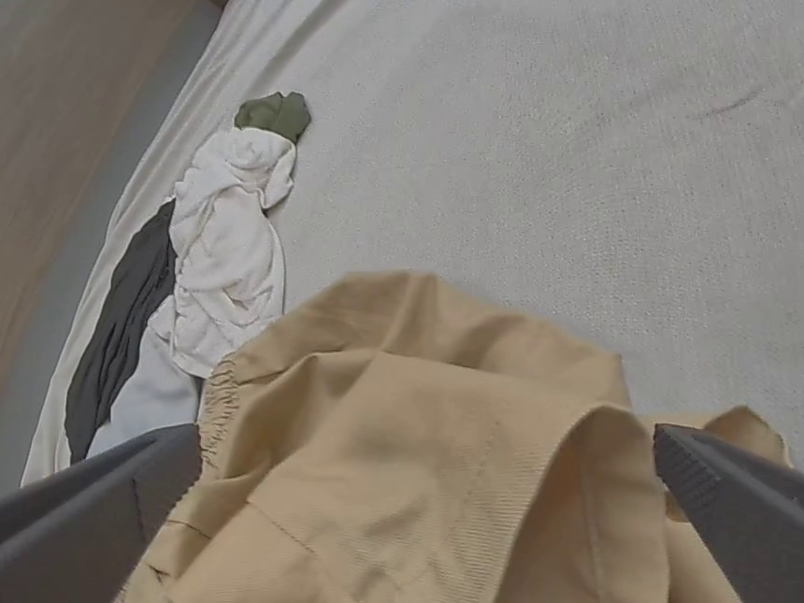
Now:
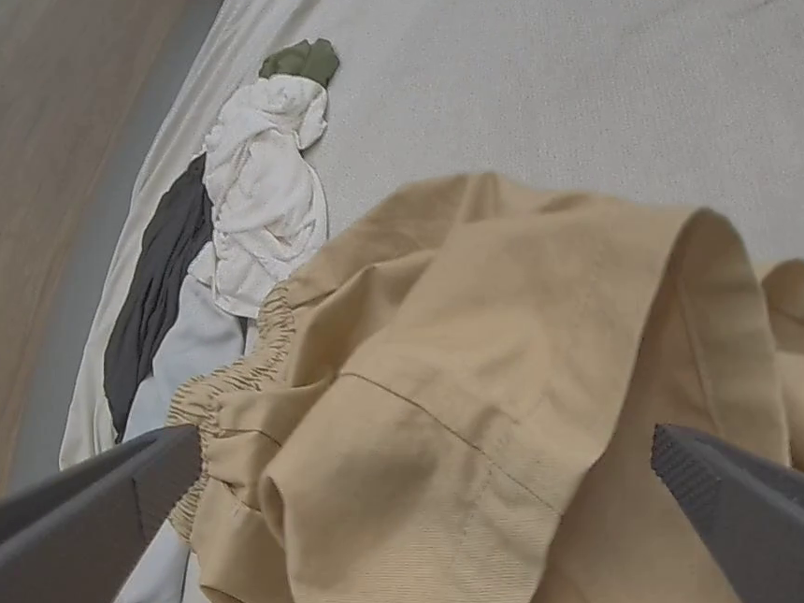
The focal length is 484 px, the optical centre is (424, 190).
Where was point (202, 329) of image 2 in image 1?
[159, 383]
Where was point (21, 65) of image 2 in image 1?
[5, 88]
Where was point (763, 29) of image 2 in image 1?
[729, 136]
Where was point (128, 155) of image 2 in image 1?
[107, 184]
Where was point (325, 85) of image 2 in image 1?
[295, 142]
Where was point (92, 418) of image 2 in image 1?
[53, 454]
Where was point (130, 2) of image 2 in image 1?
[119, 29]
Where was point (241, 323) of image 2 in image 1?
[196, 383]
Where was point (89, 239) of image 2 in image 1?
[63, 268]
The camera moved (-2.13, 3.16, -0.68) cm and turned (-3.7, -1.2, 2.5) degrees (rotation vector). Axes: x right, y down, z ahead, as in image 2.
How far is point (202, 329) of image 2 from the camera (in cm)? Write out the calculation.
Match in image 1: (159, 383)
Lens distortion: too large to triangulate
Estimated depth ~ 41.1 cm
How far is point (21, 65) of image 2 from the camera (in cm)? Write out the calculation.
Match in image 1: (5, 88)
Lens distortion: too large to triangulate
Estimated depth ~ 79.3 cm
